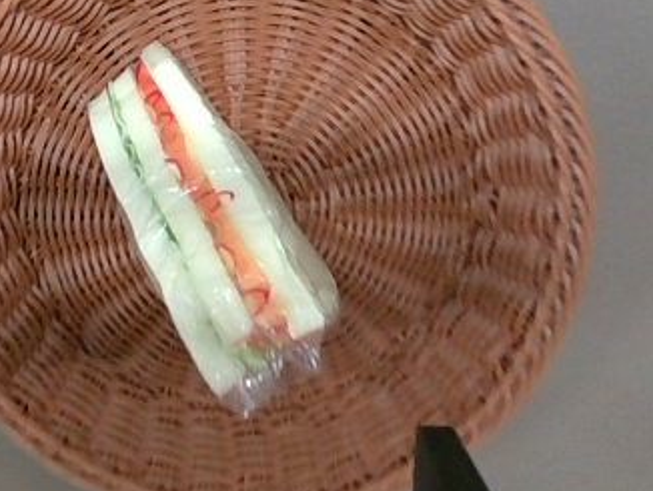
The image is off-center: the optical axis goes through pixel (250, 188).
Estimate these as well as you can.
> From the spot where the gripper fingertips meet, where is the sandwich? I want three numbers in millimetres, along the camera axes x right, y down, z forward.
(-4, -40, 125)
